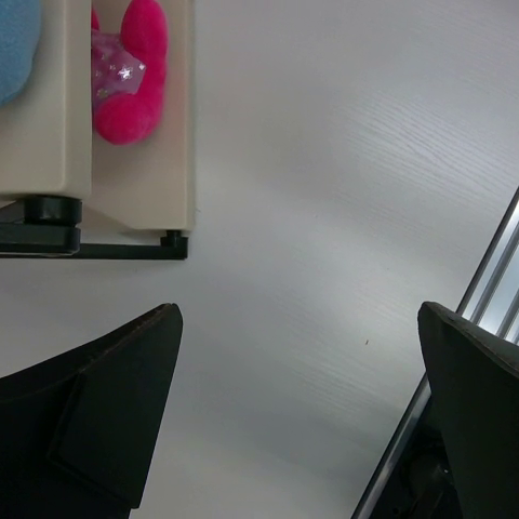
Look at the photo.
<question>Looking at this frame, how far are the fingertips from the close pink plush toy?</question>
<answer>0.292 meters</answer>
